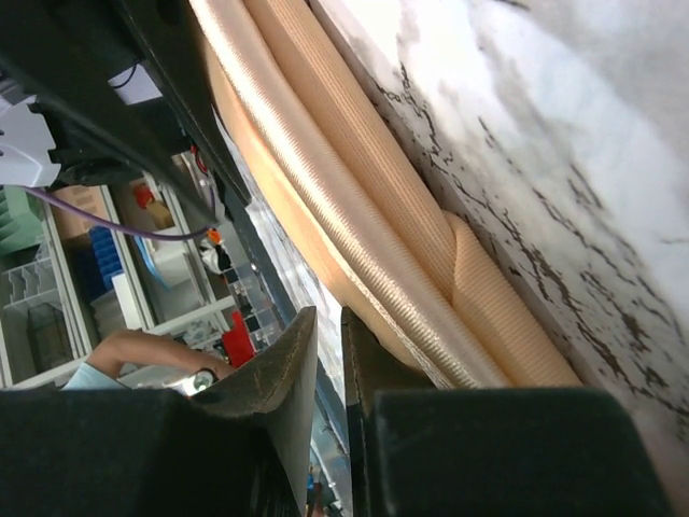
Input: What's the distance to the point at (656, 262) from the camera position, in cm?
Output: 4.4 centimeters.
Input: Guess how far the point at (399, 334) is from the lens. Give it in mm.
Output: 78 millimeters.
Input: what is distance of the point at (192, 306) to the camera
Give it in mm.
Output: 2232 millimeters.
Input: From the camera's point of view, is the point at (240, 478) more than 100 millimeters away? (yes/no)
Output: No.
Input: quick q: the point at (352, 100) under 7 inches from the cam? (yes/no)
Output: Yes.
